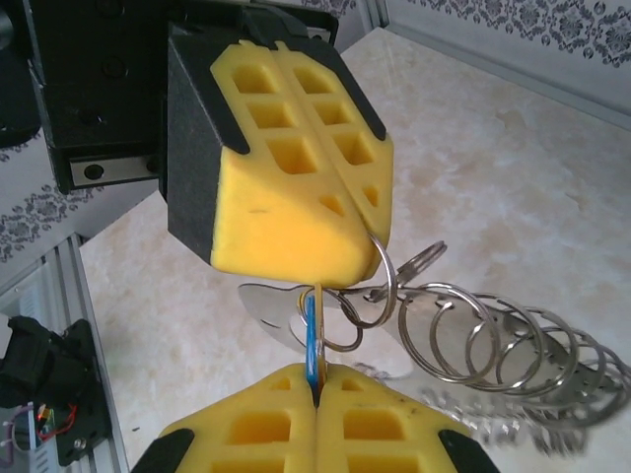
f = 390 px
point <26, 402> z-depth: 448 mm.
point <621, 217> z-depth: 404 mm.
point <132, 110> z-depth: 117 mm.
point <83, 195> z-depth: 702 mm.
